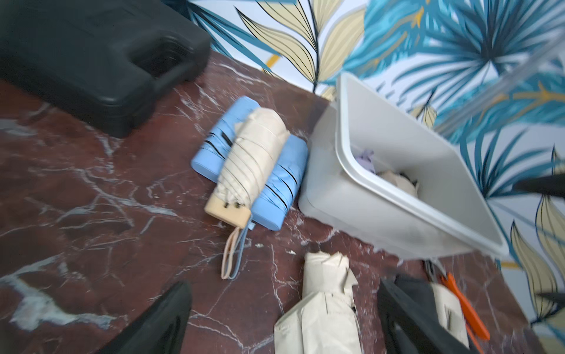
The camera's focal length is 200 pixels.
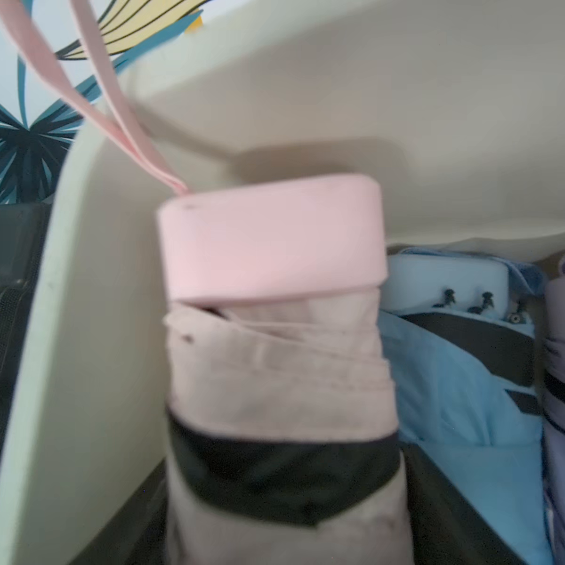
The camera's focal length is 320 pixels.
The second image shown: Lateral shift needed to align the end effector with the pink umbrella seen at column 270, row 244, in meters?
left 0.006 meters

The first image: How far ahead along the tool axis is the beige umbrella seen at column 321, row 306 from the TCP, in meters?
0.080 meters

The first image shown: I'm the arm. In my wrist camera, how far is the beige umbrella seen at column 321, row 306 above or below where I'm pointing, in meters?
down 0.144 meters

